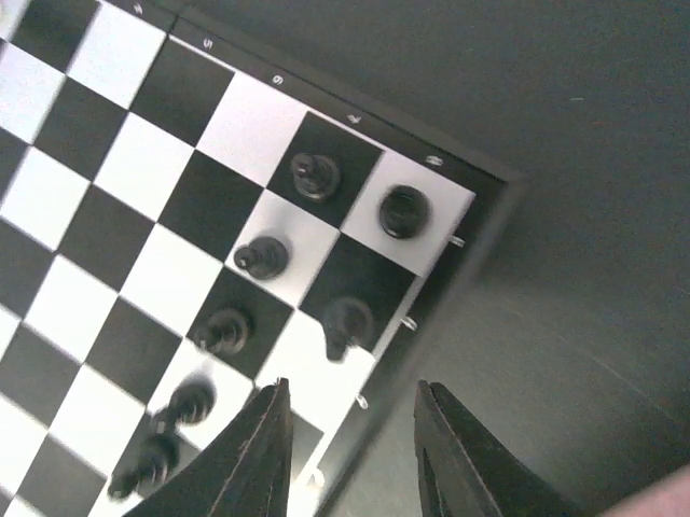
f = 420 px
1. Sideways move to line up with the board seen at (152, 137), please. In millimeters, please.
76 mm left
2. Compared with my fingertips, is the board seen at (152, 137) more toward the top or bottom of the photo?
top
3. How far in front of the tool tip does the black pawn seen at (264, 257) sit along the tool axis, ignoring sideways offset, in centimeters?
5.1 cm
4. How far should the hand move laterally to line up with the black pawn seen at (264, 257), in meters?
0.028 m left
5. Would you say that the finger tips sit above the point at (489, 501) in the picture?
yes
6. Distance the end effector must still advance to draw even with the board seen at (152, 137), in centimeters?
9.1 cm
